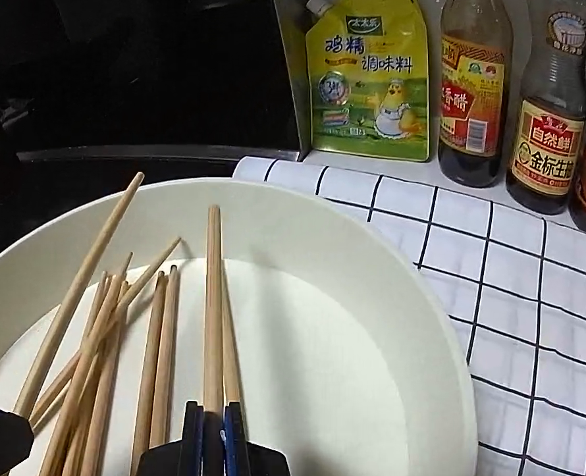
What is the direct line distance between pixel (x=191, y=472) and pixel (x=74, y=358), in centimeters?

As the crow flies, pixel (x=191, y=472) to pixel (x=74, y=358) is 16.4 cm.

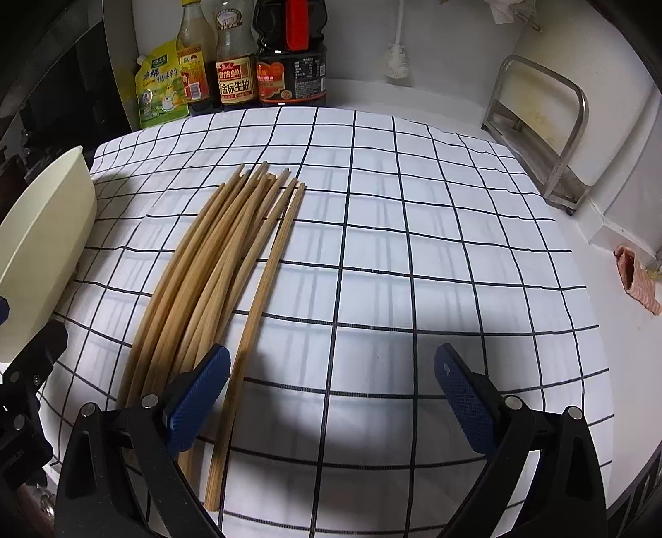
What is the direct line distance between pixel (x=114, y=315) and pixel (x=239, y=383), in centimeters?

As the crow flies, pixel (x=114, y=315) to pixel (x=239, y=383) is 11.7 cm.

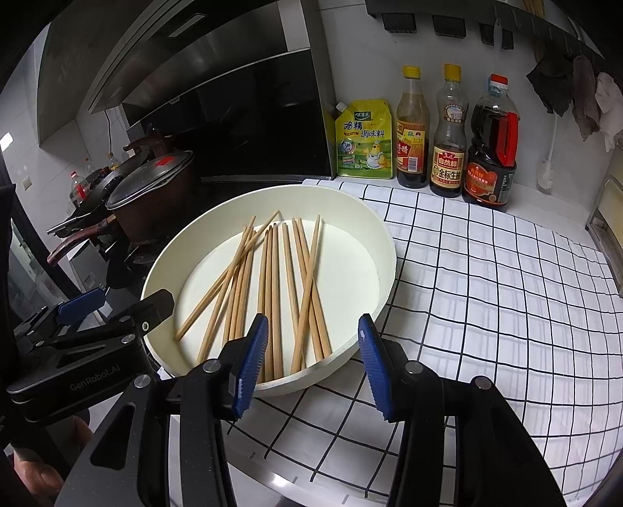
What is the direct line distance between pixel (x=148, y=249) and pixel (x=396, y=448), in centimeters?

As the crow flies, pixel (x=148, y=249) to pixel (x=396, y=448) is 45.7 cm.

